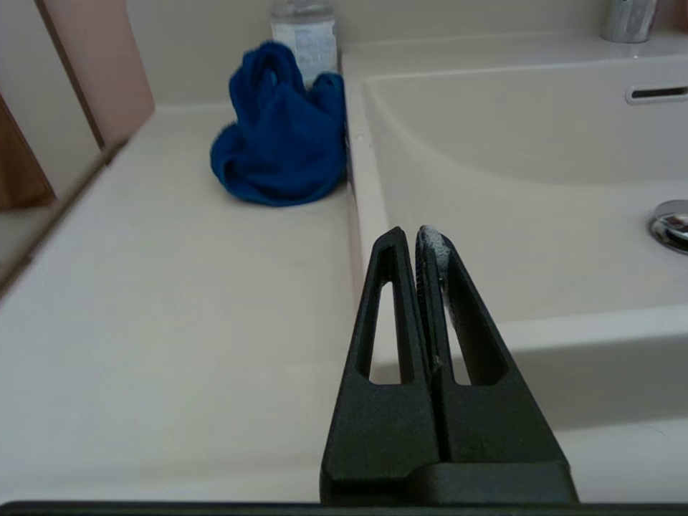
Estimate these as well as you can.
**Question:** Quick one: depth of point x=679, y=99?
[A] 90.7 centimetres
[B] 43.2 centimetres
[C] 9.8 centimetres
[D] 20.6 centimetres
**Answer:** [B] 43.2 centimetres

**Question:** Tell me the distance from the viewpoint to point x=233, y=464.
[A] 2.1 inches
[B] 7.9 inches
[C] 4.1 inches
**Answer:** [B] 7.9 inches

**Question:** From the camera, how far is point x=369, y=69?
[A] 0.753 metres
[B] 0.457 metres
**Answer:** [B] 0.457 metres

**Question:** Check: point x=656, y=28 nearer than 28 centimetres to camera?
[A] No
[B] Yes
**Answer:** [A] No

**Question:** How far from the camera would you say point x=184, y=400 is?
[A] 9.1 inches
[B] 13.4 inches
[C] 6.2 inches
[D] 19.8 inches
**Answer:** [A] 9.1 inches

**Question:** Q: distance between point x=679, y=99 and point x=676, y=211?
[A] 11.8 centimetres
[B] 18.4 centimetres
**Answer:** [A] 11.8 centimetres

